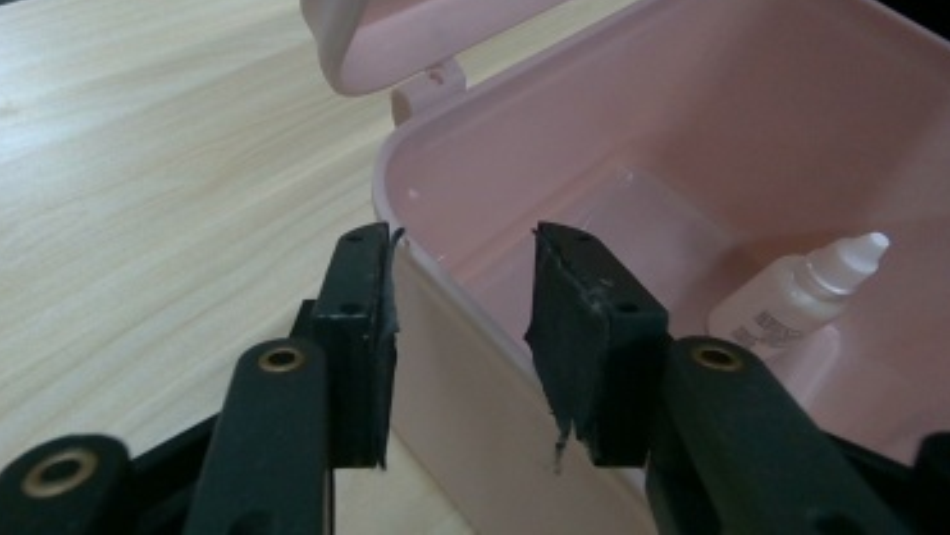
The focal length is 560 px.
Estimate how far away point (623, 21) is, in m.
0.192
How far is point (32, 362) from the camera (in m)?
0.213
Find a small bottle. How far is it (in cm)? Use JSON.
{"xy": [792, 298], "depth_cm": 21.8}
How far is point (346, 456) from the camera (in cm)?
7.5
